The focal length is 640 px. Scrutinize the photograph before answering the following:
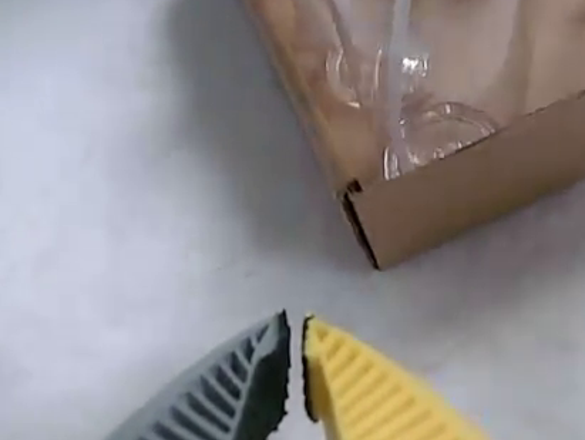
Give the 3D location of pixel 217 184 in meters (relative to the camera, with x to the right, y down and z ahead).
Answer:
(-0.026, -0.012, 0.224)

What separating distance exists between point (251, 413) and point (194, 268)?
0.109 m

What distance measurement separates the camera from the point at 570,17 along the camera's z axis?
0.217 m

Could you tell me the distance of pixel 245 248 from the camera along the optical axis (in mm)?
209

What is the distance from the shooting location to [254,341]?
0.124 m

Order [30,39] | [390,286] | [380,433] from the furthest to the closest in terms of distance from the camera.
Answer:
[30,39]
[390,286]
[380,433]

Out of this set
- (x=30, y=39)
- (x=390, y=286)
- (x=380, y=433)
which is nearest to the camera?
(x=380, y=433)

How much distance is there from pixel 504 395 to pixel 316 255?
0.069 metres

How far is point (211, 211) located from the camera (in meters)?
0.220

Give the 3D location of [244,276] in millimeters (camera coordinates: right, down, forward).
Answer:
(-15, 18, 204)

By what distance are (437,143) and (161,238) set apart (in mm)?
98

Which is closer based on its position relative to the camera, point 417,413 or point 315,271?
point 417,413

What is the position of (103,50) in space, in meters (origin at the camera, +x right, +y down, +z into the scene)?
(-0.074, -0.067, 0.260)

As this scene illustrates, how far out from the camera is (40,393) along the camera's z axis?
0.673 feet

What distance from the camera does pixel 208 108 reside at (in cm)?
23.7

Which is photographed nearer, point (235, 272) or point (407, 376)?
point (407, 376)

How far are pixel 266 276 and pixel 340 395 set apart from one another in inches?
3.70

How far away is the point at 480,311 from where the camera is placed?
0.175 metres

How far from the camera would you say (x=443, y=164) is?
0.154 m

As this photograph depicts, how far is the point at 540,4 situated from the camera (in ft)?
0.730

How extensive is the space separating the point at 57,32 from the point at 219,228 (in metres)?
0.120

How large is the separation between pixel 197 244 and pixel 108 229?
0.034 m

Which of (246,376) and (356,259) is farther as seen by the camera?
(356,259)
